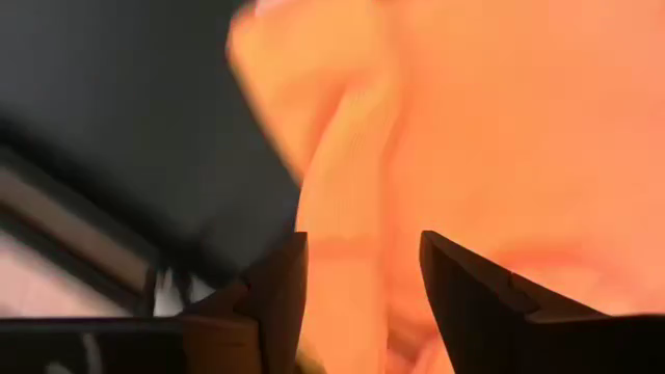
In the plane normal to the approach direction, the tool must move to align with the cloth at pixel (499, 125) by 0.068 meters right and 0.030 meters up.
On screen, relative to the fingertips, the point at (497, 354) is lower.
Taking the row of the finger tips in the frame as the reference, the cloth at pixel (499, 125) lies above it.
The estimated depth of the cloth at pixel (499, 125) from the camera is 0.159 meters.
